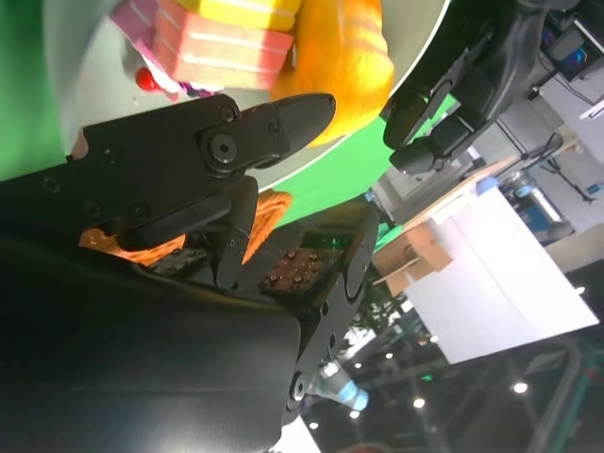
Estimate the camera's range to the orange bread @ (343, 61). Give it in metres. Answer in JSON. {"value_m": 0.17}
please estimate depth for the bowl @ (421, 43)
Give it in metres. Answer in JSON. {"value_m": 0.21}
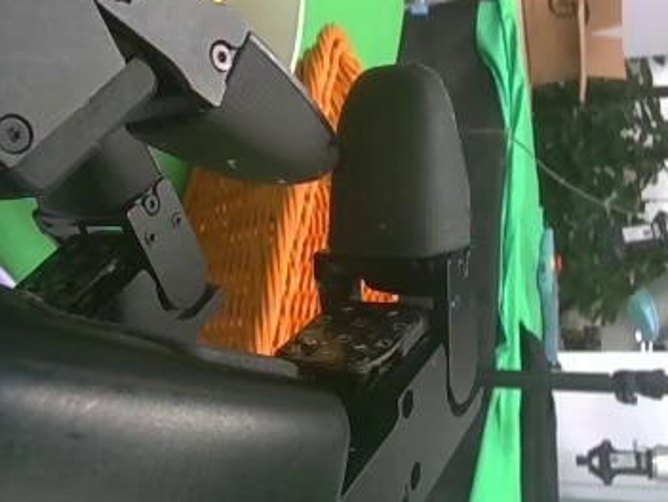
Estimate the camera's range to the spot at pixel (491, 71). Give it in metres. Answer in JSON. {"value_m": 1.29}
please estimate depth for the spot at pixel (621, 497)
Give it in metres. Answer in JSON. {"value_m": 1.63}
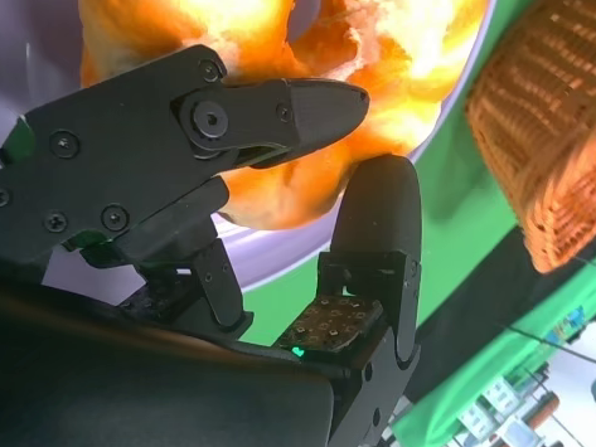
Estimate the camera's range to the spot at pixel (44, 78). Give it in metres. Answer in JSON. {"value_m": 0.14}
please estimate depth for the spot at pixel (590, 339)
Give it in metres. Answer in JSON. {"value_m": 1.73}
